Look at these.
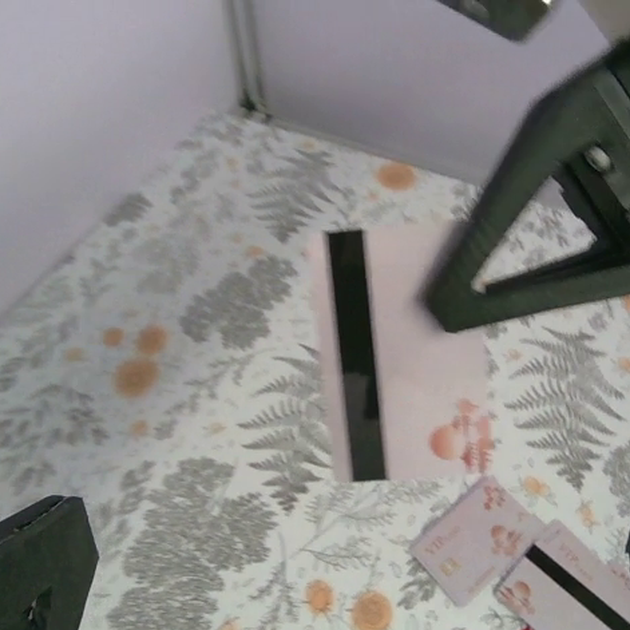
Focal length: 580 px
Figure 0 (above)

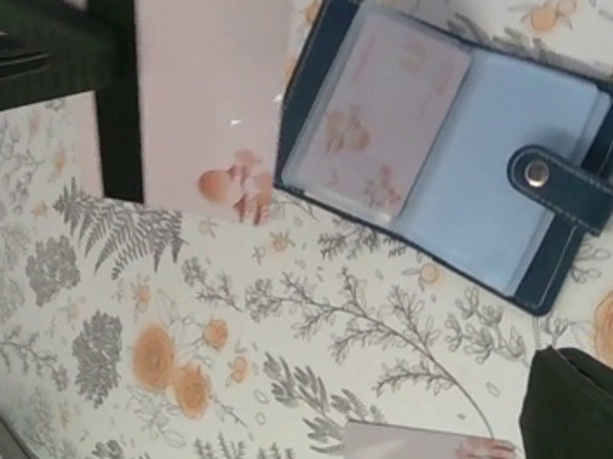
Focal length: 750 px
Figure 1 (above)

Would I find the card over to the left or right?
Right.

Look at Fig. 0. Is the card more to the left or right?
Right.

